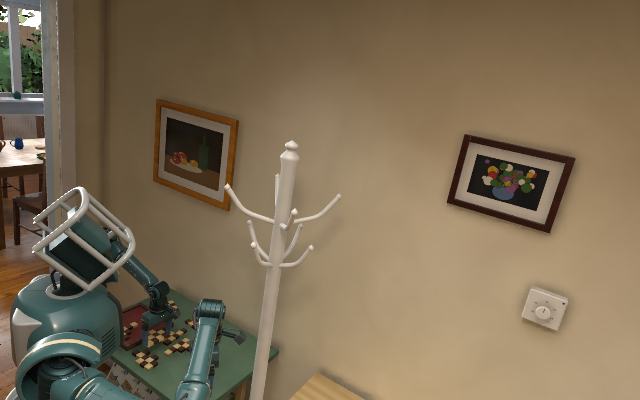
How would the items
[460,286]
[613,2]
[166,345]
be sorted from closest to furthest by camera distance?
[613,2] < [460,286] < [166,345]

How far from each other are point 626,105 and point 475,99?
0.369 metres

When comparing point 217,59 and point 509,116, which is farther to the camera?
point 217,59

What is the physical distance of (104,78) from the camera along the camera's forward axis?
7.136 ft

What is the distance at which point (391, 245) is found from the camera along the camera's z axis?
1486 millimetres

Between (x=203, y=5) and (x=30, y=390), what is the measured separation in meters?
1.468

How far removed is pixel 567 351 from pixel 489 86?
80.9 cm

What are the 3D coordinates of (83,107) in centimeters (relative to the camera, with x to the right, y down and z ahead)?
(-118.7, -46.4, 212.9)

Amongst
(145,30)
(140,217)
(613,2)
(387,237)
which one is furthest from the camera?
(140,217)

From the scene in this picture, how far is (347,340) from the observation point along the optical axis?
1.659 metres

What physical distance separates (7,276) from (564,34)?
13.069ft

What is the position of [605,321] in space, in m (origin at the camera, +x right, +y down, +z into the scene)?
(0.795, 0.338, 1.181)

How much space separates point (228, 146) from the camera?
1794mm

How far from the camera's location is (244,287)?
1.907 meters

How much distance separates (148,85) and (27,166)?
2435 mm

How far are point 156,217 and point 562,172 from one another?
1799 mm

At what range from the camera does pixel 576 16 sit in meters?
1.094

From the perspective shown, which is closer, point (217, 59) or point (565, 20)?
point (565, 20)

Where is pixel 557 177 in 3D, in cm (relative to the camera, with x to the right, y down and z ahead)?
(65.6, -6.2, 117.2)

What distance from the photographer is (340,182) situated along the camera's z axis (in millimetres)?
1550

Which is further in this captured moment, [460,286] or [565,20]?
[460,286]

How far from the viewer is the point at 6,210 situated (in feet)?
14.711

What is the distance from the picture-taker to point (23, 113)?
18.153 feet
